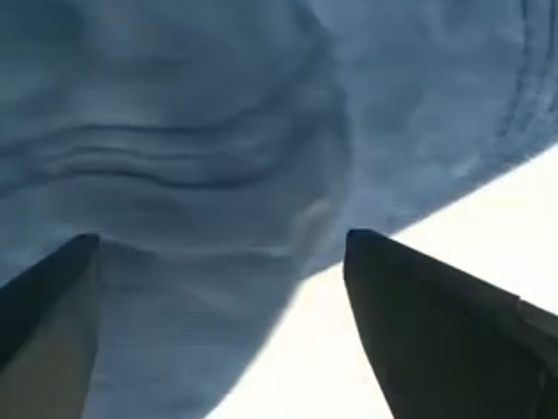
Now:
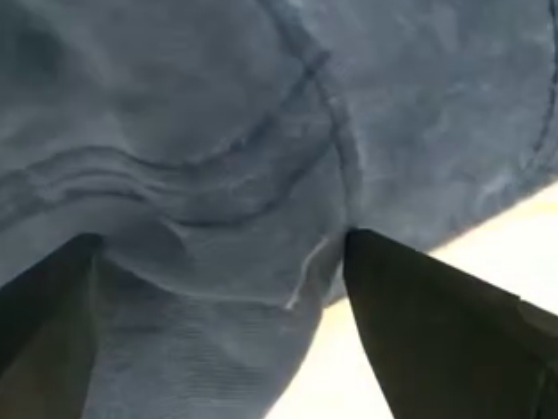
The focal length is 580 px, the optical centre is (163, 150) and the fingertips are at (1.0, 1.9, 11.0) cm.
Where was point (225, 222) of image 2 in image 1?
[219, 196]
